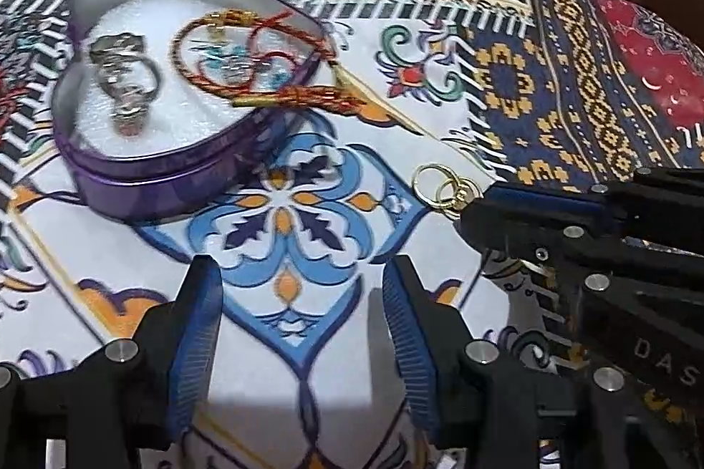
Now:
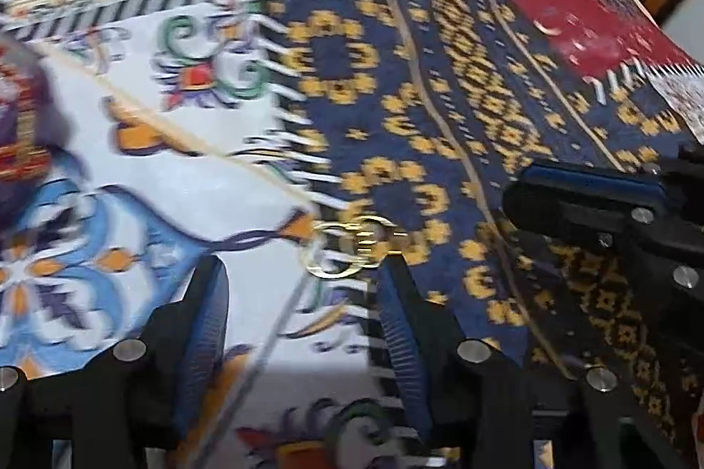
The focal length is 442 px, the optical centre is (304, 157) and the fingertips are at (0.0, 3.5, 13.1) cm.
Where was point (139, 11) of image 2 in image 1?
[361, 14]
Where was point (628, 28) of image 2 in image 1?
out of view
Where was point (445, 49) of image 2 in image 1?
[579, 89]
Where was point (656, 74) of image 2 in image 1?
out of view
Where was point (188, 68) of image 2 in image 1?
[403, 68]
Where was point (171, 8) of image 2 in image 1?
[389, 18]
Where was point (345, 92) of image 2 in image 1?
[513, 109]
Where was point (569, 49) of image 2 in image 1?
[666, 102]
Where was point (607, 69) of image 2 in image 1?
[695, 122]
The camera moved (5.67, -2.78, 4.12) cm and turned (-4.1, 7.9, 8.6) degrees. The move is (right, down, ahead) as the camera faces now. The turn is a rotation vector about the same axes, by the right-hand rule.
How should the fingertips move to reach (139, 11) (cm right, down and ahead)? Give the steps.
Match in image 1: (361, 14)
Lens distortion: too large to triangulate
Estimated depth: about 16.6 cm
Right of the camera: about -6.8 cm
Down from the camera: about -6.1 cm
From the fingertips = (right, down, depth) - fingertips = (-6.8, -6.1, 16.6) - (0.0, 3.5, 13.1) = (-6.8, -9.6, 3.5) cm
If I closed now, would that point be between the fingertips? no
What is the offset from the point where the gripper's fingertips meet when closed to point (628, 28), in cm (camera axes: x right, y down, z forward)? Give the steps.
Match in image 1: out of view, so can't triangulate
Estimated depth: about 21.6 cm
Right of the camera: about 20.6 cm
Down from the camera: about -8.2 cm
From the fingertips = (right, down, depth) - fingertips = (20.6, -8.2, 21.6) - (0.0, 3.5, 13.1) = (20.6, -11.7, 8.5) cm
If I closed now, would that point be between the fingertips? no
